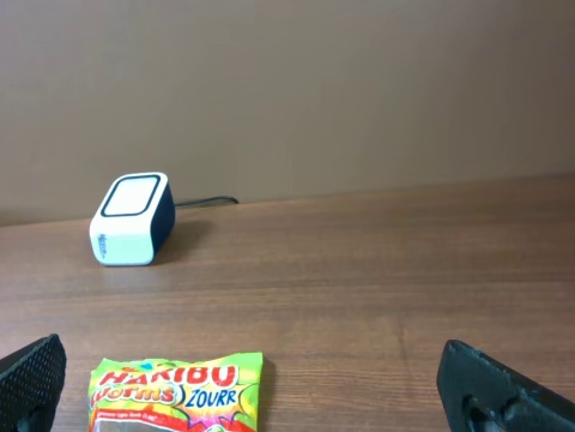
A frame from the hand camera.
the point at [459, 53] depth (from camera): 53.2 centimeters.
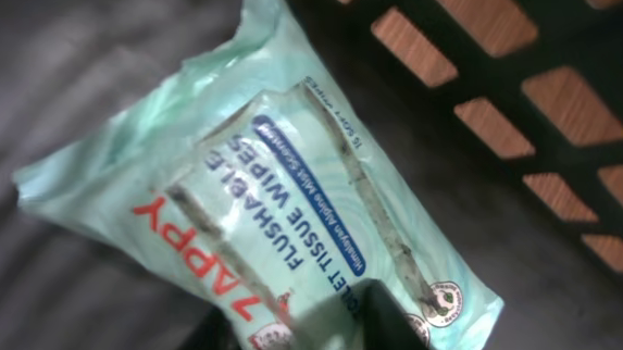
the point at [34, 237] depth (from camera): 9.4 centimeters.
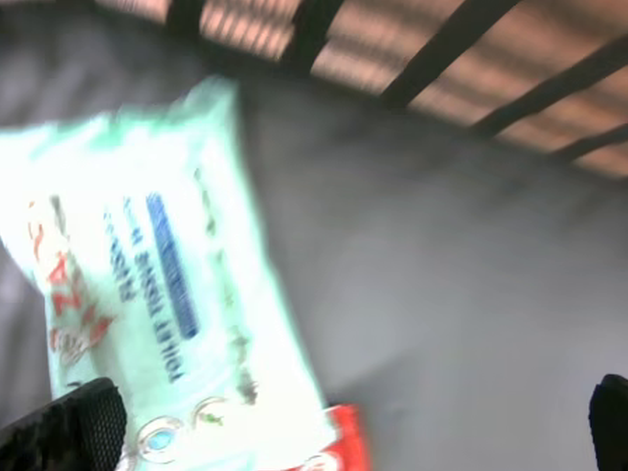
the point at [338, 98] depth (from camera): 16.9 centimeters.
